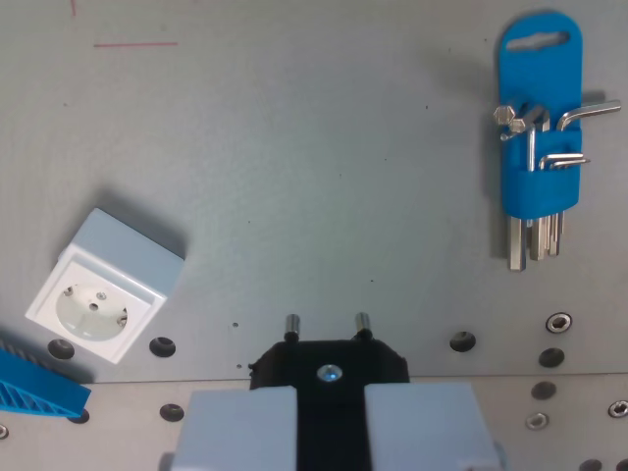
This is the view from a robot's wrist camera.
**Question:** 500 mm: is the bench at (x=314, y=177) farther than that from the camera? Return a boolean.
**Answer:** false

**Question:** 700 mm: is the spot at pixel (x=237, y=112) farther than that from the camera? Return a boolean.
**Answer:** false

**Question:** 600 mm: is the spot at pixel (x=187, y=312) farther than that from the camera? Return a boolean.
**Answer:** false

**Question:** 700 mm: is the spot at pixel (x=357, y=254) farther than that from the camera? Return a boolean.
**Answer:** false

**Question:** 200 mm: is the spot at pixel (x=26, y=155) farther than that from the camera? Return a boolean.
**Answer:** true

**Question:** 200 mm: is the spot at pixel (x=403, y=109) farther than that from the camera? Return a boolean.
**Answer:** true

